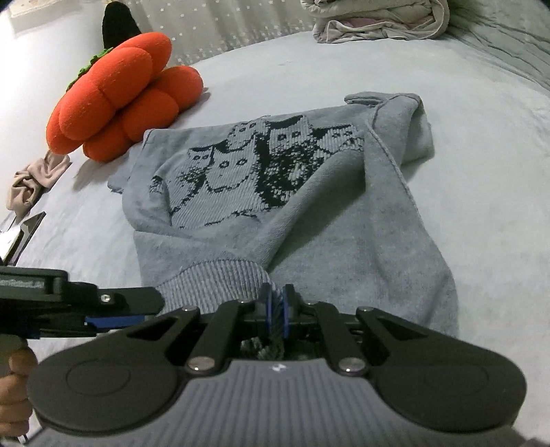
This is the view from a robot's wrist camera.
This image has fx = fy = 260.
Kindly provide the distance between point (134, 144) and the grey cat sweater seen at (275, 193).
About 406 mm.

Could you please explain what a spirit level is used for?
A spirit level is used to check whether a surface is perfectly horizontal or vertical.

Judging by depth only, is the bed seen at (464, 144) nearer to the viewer than point (134, 144)?
Yes.

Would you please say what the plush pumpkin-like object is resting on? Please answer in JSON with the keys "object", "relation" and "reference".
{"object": "plush pumpkin-like object", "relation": "on", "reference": "white bedding"}

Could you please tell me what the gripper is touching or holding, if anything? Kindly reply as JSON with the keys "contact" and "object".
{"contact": true, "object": "grey knitted garment"}

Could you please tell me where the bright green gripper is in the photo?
The gripper is black, at the bottom.

